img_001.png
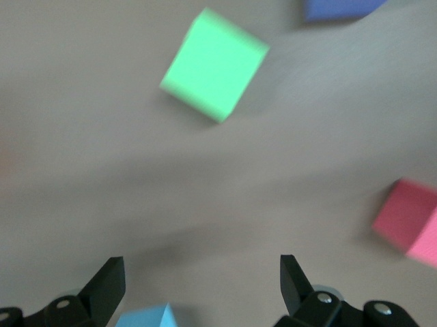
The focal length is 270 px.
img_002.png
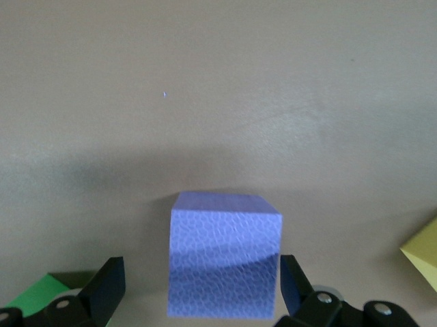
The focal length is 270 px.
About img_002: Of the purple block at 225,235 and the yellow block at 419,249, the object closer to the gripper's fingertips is the purple block.
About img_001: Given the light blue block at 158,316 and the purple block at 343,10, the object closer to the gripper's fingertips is the light blue block.
